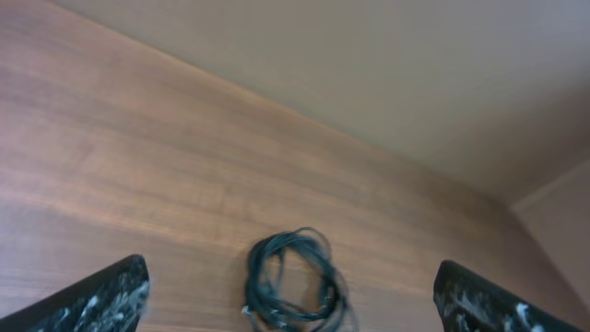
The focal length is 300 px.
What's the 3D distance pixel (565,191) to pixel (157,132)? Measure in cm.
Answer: 107.4 cm
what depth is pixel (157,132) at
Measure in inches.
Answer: 16.5 in
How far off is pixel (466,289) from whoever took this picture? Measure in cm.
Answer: 7.9 cm
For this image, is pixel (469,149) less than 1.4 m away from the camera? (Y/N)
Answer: Y
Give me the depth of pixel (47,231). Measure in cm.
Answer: 26.8 cm
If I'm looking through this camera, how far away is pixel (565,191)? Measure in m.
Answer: 0.855 m
